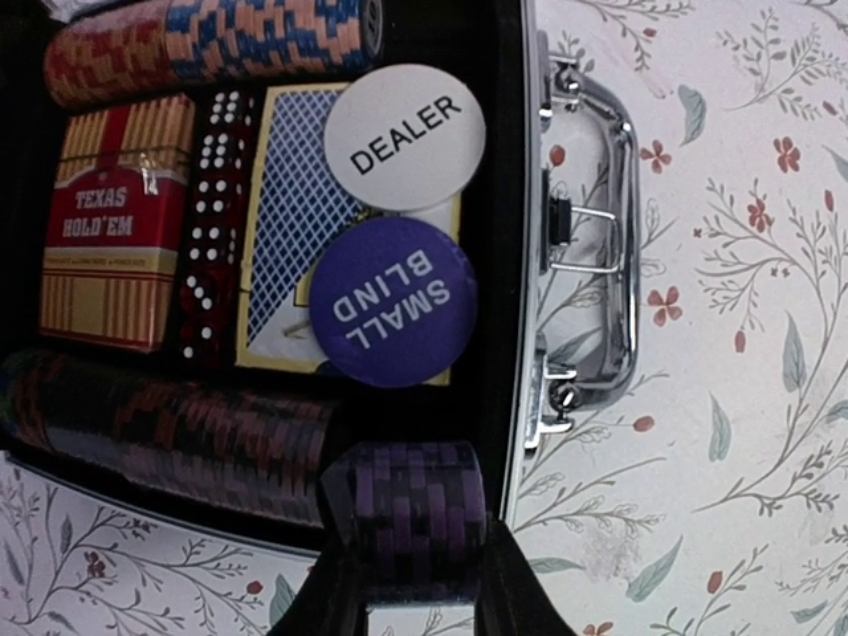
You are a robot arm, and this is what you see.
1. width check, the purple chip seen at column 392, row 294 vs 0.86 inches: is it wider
yes
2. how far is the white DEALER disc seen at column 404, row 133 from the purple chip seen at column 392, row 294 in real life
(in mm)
46 millimetres
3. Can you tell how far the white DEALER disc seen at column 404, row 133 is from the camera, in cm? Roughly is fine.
12 centimetres
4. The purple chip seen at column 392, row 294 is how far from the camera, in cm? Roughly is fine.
12 centimetres
